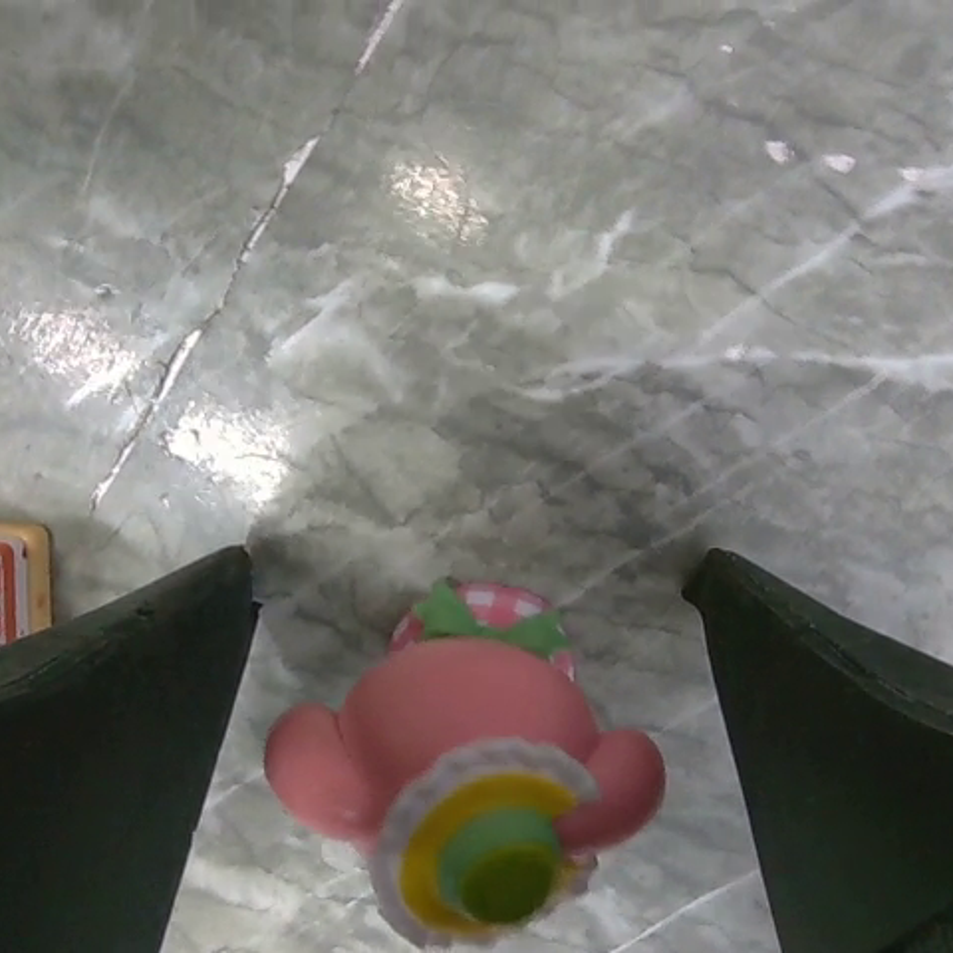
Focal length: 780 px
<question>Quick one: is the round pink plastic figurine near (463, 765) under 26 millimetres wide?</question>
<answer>no</answer>
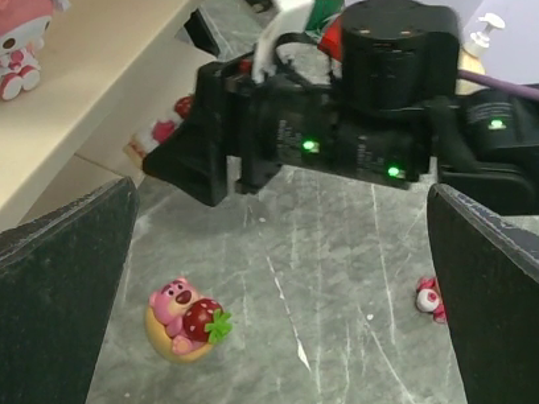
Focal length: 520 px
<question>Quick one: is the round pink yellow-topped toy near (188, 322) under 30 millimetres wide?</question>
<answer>no</answer>
